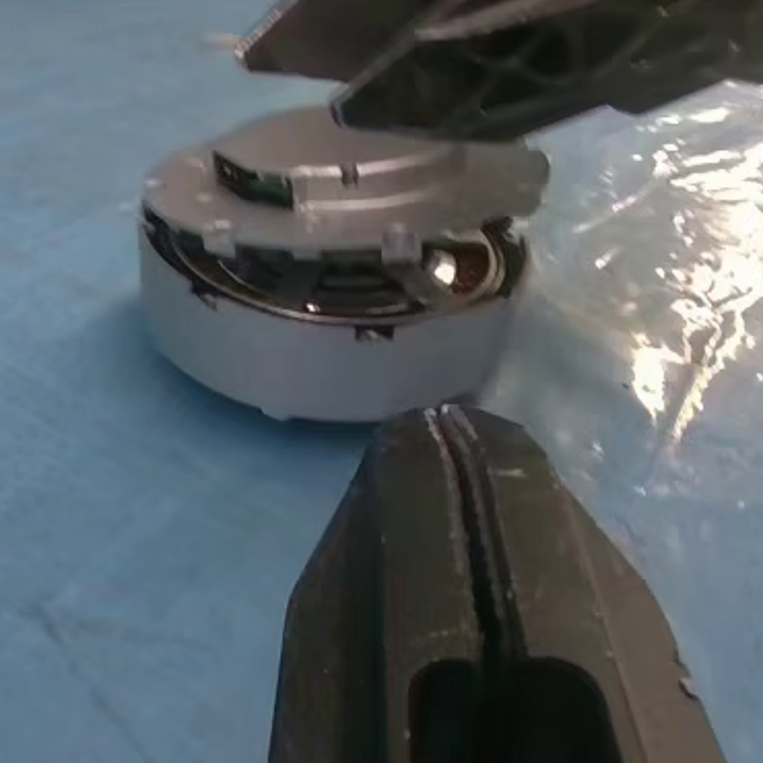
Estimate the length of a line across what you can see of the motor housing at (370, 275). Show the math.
Physical span ≈ 8.0 cm
Edges: (138, 232), (513, 302)
Apparent span = √((513 - 138)² + (302 - 232)²) = 381 px
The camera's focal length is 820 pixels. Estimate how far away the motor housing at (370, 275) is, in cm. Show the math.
Distance = focal length · physical span / apparent span = 820 · 8.0 / 381 = 17.2 cm
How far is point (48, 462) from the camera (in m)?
0.160
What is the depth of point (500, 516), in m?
0.072
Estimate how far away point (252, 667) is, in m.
0.129
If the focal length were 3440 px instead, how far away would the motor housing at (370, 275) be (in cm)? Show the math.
Distance = focal length · physical span / apparent span = 3440 · 8.0 / 381 = 72.2 cm
